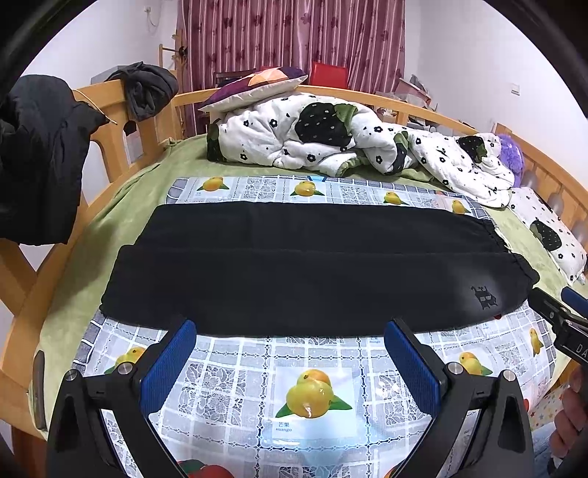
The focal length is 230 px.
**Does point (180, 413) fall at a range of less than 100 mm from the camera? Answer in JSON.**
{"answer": false}

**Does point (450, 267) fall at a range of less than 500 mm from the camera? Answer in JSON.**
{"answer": true}

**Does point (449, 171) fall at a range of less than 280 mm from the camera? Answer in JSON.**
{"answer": false}

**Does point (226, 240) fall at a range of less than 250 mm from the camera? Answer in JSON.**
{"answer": false}

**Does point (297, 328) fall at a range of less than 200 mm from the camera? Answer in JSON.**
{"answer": false}

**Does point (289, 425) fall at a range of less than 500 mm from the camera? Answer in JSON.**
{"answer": true}

